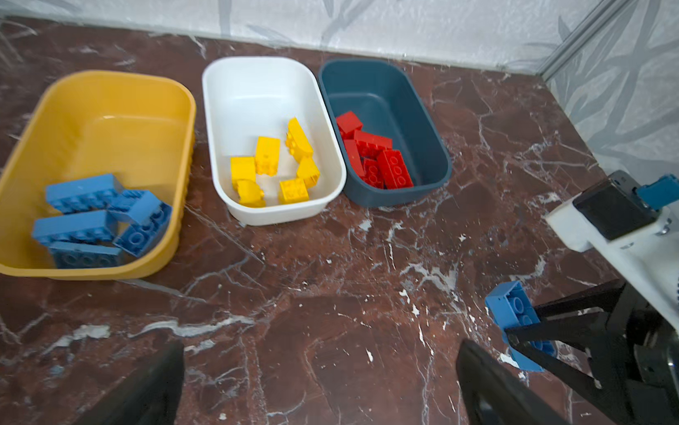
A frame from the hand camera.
The surface at [210, 331] nearer to the lens than the surface at [51, 51]? -> Yes
which of the containers at [259, 91] and the surface at [559, 121] does the camera see from farther away -> surface at [559, 121]
Kindly provide the distance between the containers at [259, 91] and the surface at [63, 12]. I need it in cm. Leave out the unit. -> 38.0
What is the Euclidean distance between the surface at [520, 87] and the surface at [559, 121] in cm? Leave out the unit. -> 11.2
what is the distance from camera to the surface at [63, 12] minus the distance to the surface at [200, 368]
I need it in cm. Leave out the unit. -> 15.6
I want to know how far the surface at [269, 277] is from the surface at [51, 51]. I need it in cm. Leave out the unit. -> 47.8
Estimate the distance from the camera to the surface at [269, 277]. I need it in cm. Leave out the unit. -> 34.1
How far does the camera sit from the surface at [520, 87] in cm? Leave out the unit. -> 68.8
